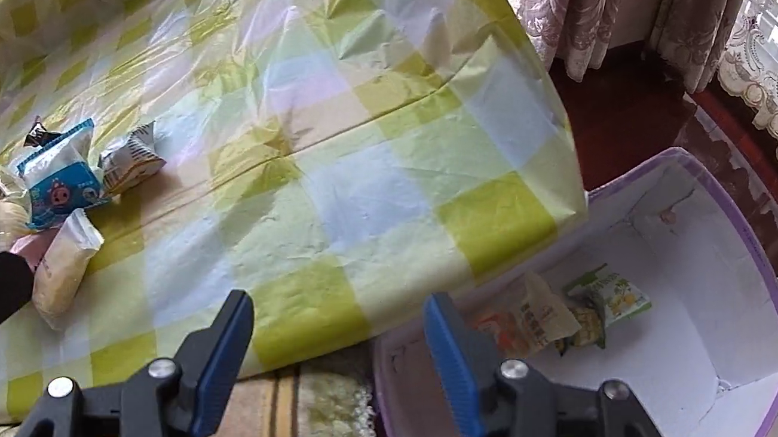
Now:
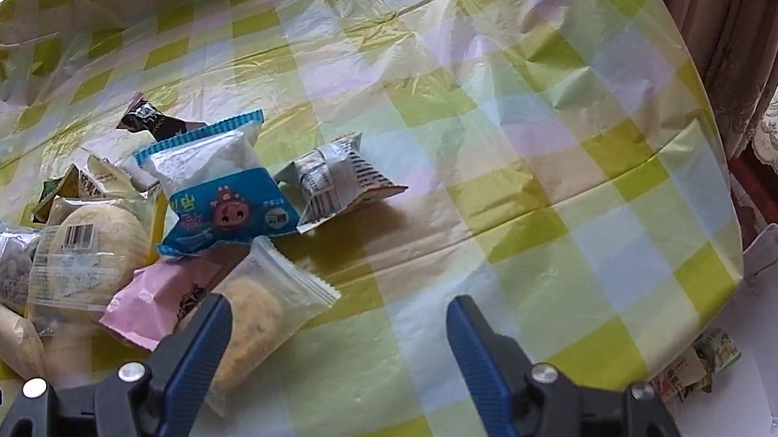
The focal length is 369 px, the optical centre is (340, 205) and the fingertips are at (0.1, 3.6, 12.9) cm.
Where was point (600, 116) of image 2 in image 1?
[386, 56]
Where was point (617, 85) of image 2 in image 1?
[406, 20]
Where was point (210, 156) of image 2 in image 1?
[51, 159]
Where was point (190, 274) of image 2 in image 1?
[45, 239]
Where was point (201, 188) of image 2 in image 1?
[44, 182]
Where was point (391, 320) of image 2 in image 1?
[145, 260]
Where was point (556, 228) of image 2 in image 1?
[288, 174]
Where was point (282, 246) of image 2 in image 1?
[93, 213]
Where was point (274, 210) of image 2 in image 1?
[86, 189]
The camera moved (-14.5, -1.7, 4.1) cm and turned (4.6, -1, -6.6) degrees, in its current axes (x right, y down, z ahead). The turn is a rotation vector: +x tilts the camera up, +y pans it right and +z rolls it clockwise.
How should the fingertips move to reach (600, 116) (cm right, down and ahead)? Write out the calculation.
Match in image 1: (386, 56)
Lens distortion: too large to triangulate
Depth by eye ≈ 21.8 cm
Right of the camera ≈ 19.4 cm
Down from the camera ≈ -6.7 cm
Offset = (right, down, depth) − fingertips = (19.4, -6.7, 21.8) − (0.1, 3.6, 12.9) = (19.3, -10.3, 8.9) cm
Between the fingers? no
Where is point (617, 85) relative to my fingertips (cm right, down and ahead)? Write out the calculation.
Match in image 1: (406, 20)
Lens distortion: too large to triangulate
Depth by eye ≈ 21.1 cm
Right of the camera ≈ 21.2 cm
Down from the camera ≈ -9.2 cm
Offset = (right, down, depth) − fingertips = (21.2, -9.2, 21.1) − (0.1, 3.6, 12.9) = (21.1, -12.8, 8.2) cm
Between the fingers? no
